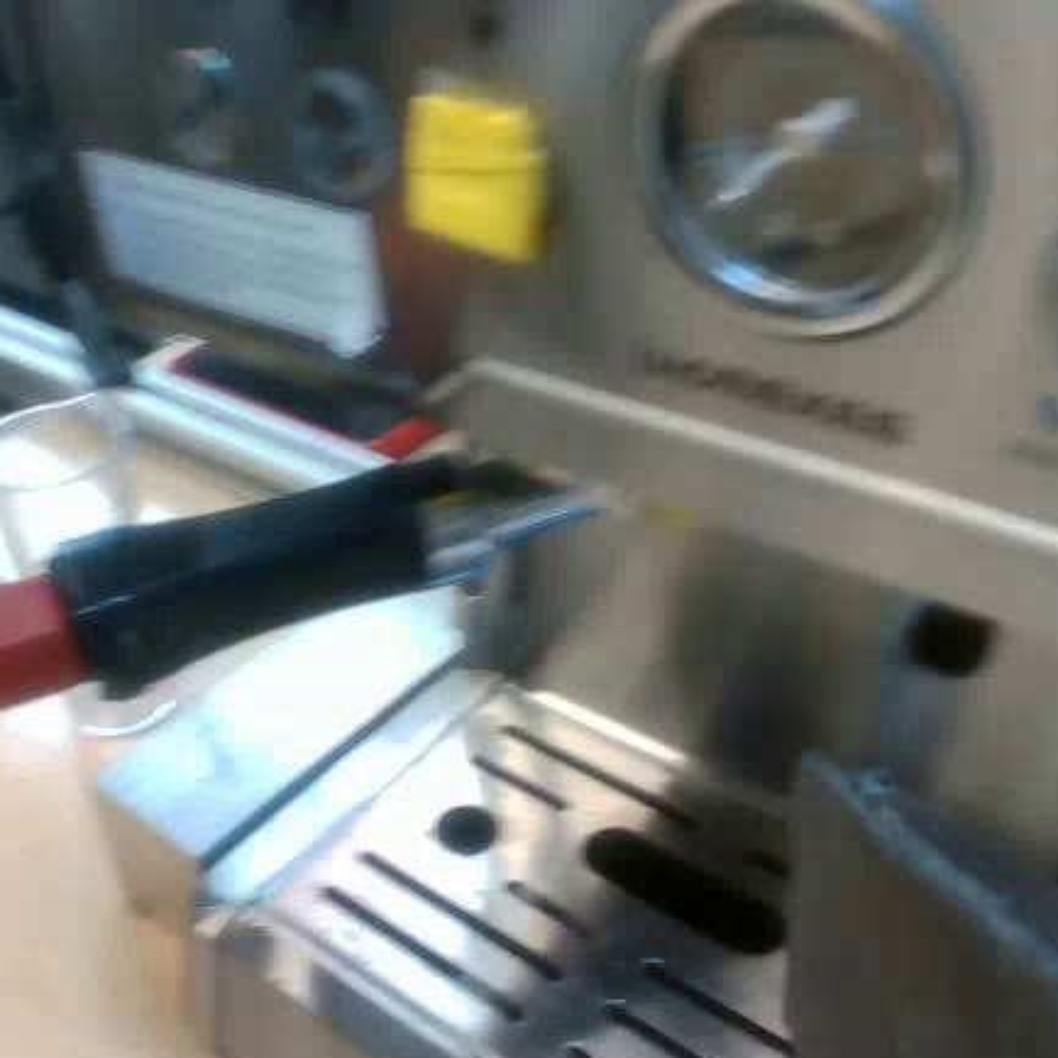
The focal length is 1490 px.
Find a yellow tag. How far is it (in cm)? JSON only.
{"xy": [475, 147], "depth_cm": 20.6}
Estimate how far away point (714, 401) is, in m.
0.209
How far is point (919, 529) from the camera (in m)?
0.196
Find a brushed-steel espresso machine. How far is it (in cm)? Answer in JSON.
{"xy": [675, 836], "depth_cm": 39.9}
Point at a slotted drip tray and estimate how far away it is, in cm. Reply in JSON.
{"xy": [555, 902], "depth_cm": 38.5}
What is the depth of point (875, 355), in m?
0.187
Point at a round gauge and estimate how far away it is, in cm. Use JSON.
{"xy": [800, 123], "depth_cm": 17.7}
